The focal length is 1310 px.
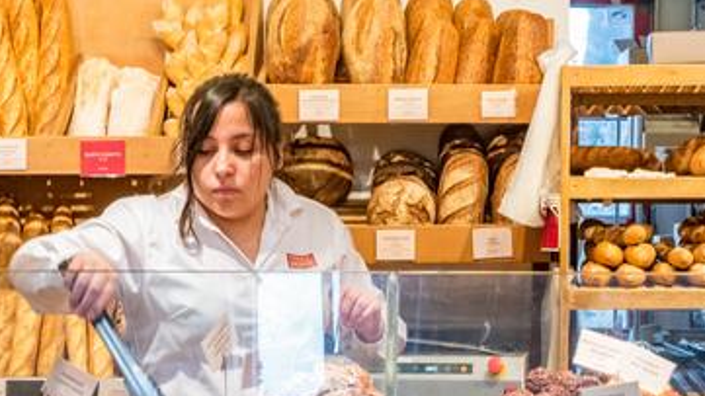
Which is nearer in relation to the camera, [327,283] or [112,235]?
[327,283]

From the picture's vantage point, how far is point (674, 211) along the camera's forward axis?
6.56 meters

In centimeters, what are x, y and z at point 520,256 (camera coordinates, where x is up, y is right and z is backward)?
(-16, 46, -360)

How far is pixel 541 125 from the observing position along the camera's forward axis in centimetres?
349

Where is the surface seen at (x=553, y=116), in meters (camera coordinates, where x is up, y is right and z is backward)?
(0.22, 0.53, -3.49)

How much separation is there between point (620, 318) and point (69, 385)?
0.93 meters

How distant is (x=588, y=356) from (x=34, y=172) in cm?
184

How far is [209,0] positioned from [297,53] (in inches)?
17.4

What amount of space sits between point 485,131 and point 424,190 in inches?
16.9

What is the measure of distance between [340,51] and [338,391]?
1855 mm

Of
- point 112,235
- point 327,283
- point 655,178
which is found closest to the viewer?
point 327,283

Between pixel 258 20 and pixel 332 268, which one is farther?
pixel 258 20

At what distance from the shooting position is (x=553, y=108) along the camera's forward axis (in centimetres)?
349

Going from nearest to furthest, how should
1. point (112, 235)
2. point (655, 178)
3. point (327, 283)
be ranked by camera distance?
point (327, 283) → point (112, 235) → point (655, 178)

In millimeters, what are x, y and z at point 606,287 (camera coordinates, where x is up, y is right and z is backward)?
(-160, 450, -2340)

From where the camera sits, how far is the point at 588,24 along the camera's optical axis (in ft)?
27.3

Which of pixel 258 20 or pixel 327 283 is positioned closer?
pixel 327 283

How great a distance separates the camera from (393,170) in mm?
3745

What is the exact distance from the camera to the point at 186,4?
12.8 ft

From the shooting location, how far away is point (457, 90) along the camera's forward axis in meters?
3.57

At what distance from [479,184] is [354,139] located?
50 cm

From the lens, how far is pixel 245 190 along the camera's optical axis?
2784 millimetres

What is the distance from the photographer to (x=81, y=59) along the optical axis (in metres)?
3.92
